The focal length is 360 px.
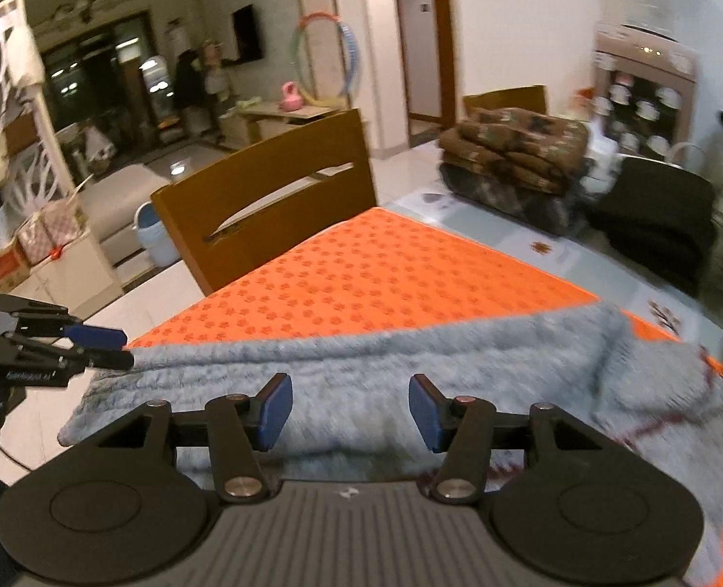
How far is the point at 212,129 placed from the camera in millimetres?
3833

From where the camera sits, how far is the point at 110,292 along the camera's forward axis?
1.730 metres

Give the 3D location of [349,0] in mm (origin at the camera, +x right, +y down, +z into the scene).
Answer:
(-71, -2184, 2033)

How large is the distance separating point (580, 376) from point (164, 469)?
282 mm

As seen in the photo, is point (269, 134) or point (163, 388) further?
point (269, 134)

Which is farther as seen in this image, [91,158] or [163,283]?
[91,158]

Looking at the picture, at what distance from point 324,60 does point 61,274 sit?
2542 mm

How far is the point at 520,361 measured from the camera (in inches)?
9.67

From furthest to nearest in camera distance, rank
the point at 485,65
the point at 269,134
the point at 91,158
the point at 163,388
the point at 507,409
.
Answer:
1. the point at 269,134
2. the point at 91,158
3. the point at 485,65
4. the point at 163,388
5. the point at 507,409

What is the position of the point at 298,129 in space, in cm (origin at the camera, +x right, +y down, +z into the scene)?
(-11.0, -29.1, 58.9)

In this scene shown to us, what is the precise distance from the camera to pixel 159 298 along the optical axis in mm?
1703

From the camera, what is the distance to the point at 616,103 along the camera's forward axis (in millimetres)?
610

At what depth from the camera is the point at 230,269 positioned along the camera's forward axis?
0.547 m

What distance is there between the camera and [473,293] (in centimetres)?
39.1

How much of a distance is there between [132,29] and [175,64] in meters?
0.904

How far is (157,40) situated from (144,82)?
2.301 feet

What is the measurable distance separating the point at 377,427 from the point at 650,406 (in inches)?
9.16

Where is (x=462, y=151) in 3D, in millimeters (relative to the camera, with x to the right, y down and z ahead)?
(147, -206, 481)

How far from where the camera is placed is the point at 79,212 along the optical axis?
4.967ft

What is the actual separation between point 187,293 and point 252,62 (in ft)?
9.529

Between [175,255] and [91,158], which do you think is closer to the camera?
[175,255]

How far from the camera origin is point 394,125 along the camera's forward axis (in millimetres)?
2737

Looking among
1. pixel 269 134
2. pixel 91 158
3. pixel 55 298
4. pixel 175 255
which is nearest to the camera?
pixel 55 298
